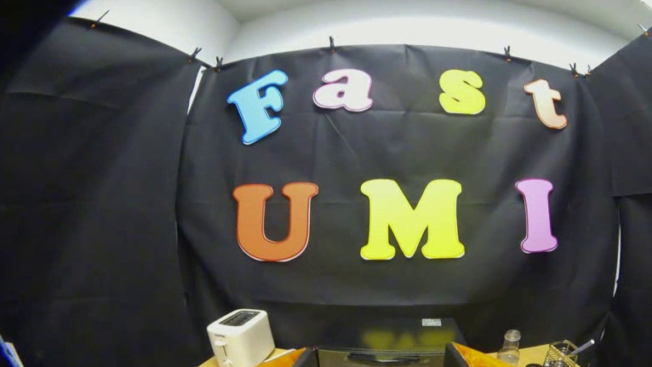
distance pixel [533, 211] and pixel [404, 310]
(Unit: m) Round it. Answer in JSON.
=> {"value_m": 0.57}
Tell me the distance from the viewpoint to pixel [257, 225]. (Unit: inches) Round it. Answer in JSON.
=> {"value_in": 35}
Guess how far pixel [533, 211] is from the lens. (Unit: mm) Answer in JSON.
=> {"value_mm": 704}
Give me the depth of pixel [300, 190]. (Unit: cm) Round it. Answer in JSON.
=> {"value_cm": 90}
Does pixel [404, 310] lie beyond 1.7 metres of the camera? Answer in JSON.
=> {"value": false}
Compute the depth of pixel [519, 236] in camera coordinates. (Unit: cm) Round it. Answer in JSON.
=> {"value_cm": 70}
